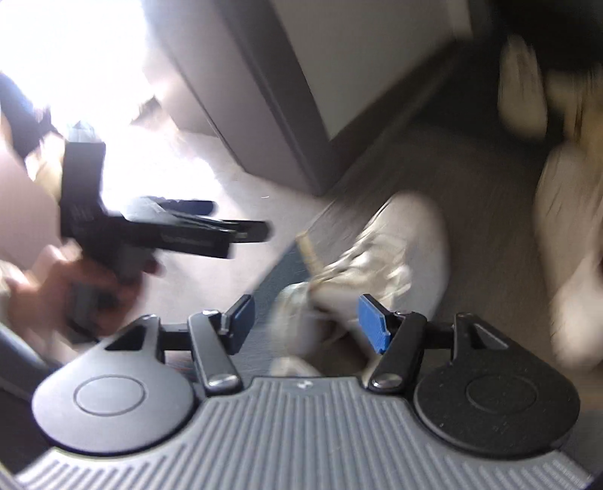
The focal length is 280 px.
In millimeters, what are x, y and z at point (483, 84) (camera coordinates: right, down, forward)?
(455, -399, 543)

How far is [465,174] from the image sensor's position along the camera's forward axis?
39.4 centimetres

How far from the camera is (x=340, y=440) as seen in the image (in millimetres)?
41

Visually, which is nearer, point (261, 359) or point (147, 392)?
point (147, 392)

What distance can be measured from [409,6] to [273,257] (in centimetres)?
58.1

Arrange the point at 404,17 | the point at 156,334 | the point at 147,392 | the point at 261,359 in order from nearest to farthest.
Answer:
the point at 147,392, the point at 156,334, the point at 261,359, the point at 404,17

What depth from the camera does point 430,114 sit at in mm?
514

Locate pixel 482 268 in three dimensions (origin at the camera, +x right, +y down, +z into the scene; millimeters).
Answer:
(215, 36, 299)

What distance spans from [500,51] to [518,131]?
0.387m

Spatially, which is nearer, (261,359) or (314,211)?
(261,359)

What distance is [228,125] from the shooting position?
415mm

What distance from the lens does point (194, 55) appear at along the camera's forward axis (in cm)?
32.1

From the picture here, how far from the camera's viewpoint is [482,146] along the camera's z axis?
0.421m

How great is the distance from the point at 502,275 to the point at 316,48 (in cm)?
38.7

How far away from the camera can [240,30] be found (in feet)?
0.779

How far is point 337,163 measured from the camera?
1.498 ft

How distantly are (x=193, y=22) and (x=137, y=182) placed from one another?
1.921 feet

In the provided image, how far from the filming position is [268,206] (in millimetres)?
469

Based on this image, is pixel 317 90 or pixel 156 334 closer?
pixel 156 334

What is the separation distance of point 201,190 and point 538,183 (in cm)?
64.3

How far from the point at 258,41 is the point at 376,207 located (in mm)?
275

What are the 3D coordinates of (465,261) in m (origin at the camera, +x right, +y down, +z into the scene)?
(0.197, 0.028, 0.312)

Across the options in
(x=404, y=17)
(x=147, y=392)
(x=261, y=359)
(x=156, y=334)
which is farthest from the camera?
(x=404, y=17)
